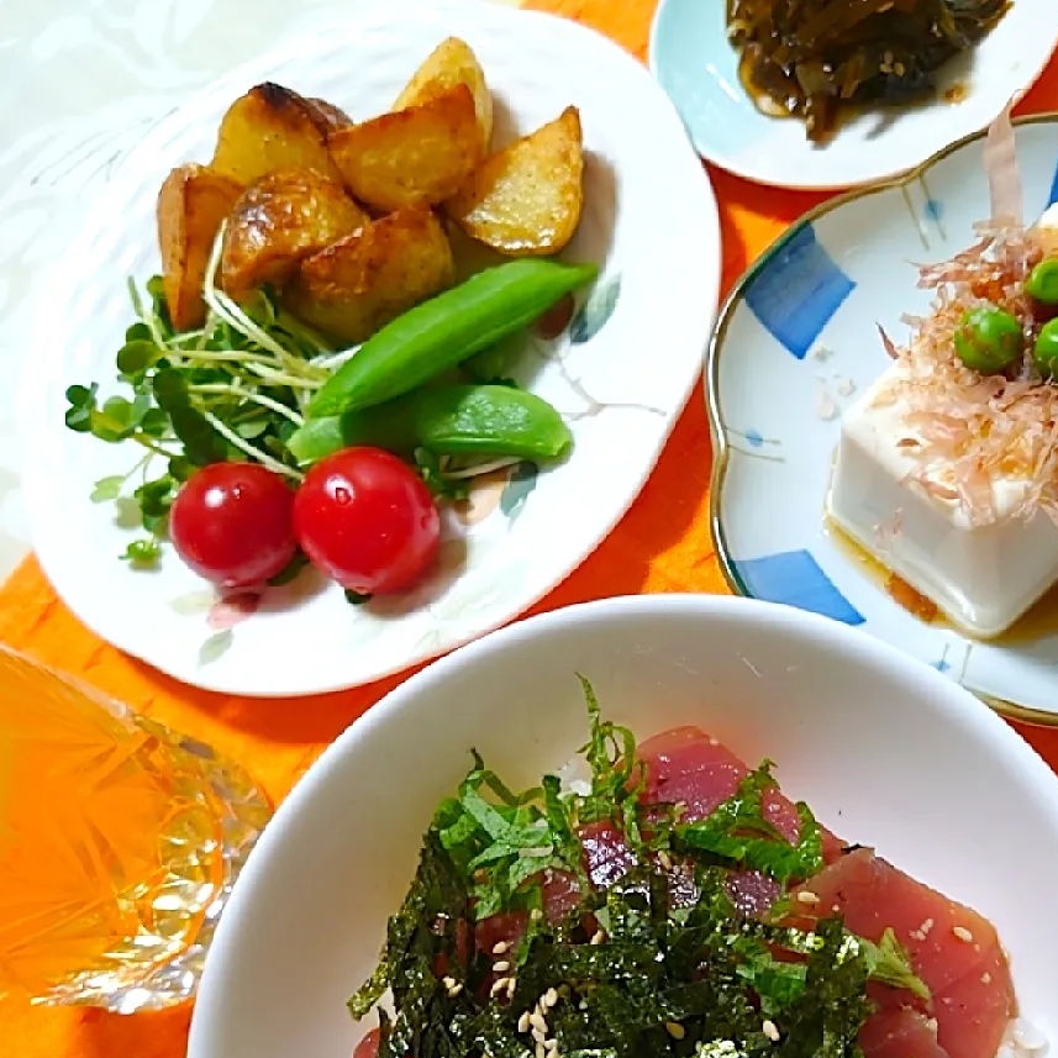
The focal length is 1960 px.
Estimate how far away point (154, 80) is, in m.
0.503
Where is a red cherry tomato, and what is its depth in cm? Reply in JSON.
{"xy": [367, 521], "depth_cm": 41.6}
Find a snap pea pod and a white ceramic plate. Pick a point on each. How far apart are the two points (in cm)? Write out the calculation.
Snap pea pod: at (443, 426), depth ~ 43.7 cm
White ceramic plate: at (574, 369), depth ~ 44.1 cm
Offset across the image ~ 3.2 cm
Depth offset = 44.1 - 43.7 = 0.4 cm
Distance = sqrt(offset across the image**2 + depth offset**2) = sqrt(3.2**2 + 0.4**2) = 3.2 cm
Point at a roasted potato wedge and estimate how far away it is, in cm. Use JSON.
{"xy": [372, 274], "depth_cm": 44.7}
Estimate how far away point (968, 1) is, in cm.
44.3
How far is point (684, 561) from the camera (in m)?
0.417
